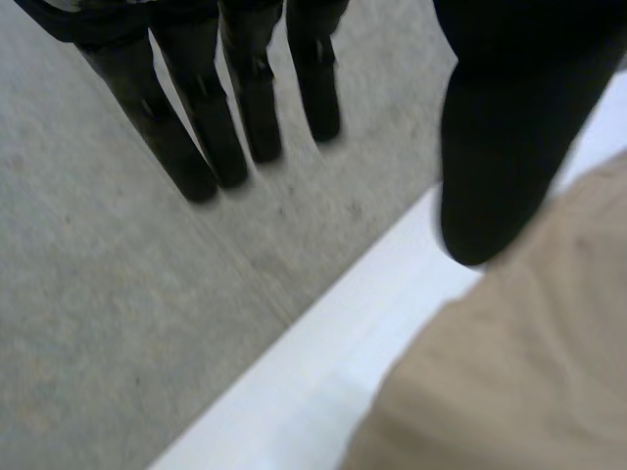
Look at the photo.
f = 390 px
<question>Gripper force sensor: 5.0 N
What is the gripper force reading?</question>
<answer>5.0 N</answer>
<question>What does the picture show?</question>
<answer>Dark gripper fingers reach in from the top over a speckled grey surface, a white strip and a crumpled tan fabric-like item.</answer>
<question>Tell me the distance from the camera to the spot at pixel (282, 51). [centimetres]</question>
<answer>62.2 cm</answer>
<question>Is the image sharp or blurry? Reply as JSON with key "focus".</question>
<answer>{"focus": "blurry"}</answer>
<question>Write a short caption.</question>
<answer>A dark gripper hovers above a white surface with tan material on it.</answer>
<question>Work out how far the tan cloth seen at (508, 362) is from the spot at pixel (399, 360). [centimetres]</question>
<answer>9.9 cm</answer>
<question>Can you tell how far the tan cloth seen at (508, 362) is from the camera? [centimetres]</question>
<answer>30.8 cm</answer>
